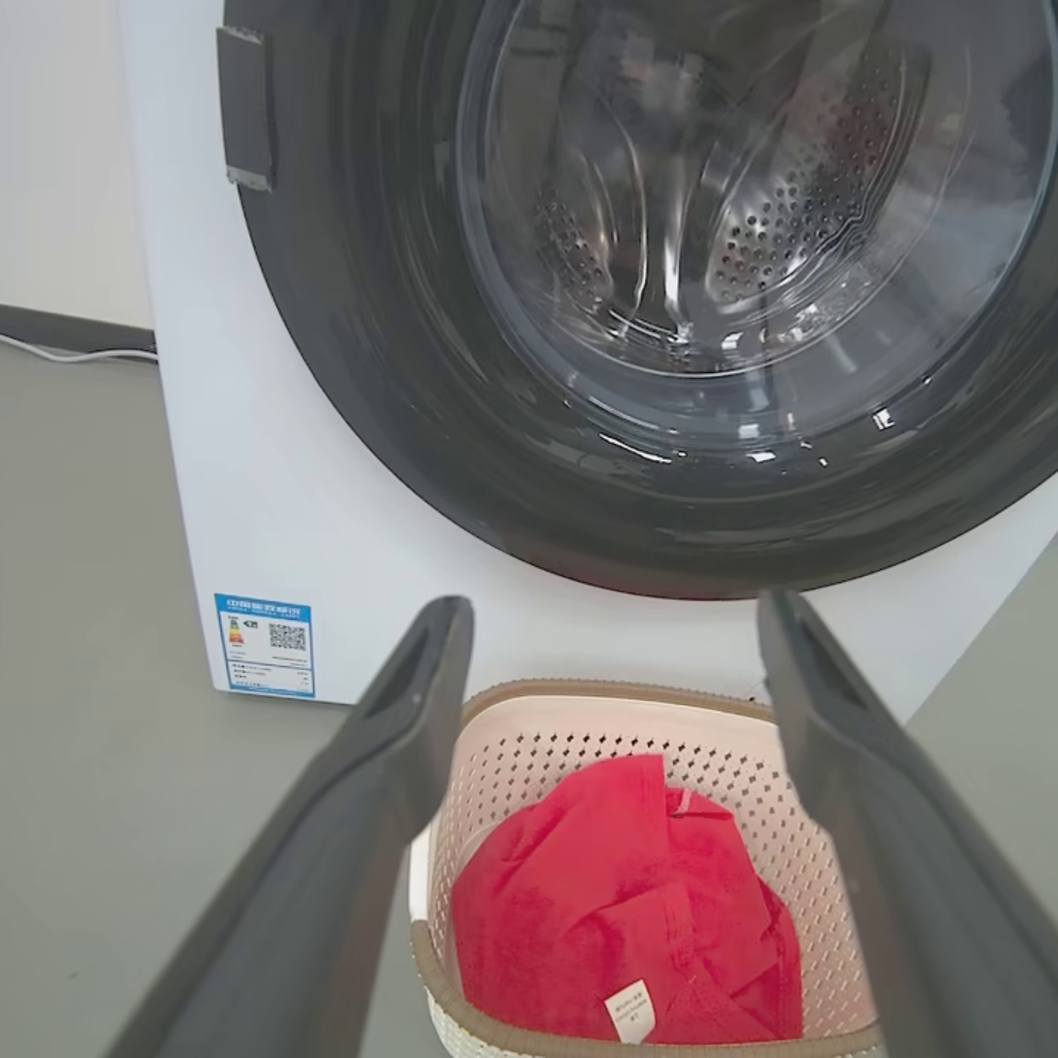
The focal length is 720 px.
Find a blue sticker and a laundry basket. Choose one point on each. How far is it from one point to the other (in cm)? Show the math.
Blue sticker: pixel (265, 626), depth ≈ 55.1 cm
Laundry basket: pixel (545, 725), depth ≈ 52.7 cm
Difference in the image plane ≈ 23.0 cm
Depth difference = 55.1 - 52.7 = 2.4 cm
Distance = √(difference in the image plane² + depth difference²) = √(23.0² + 2.4²) = 23.1 cm
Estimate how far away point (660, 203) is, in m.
0.413
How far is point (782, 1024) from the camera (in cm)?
45.6
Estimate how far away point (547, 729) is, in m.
0.528
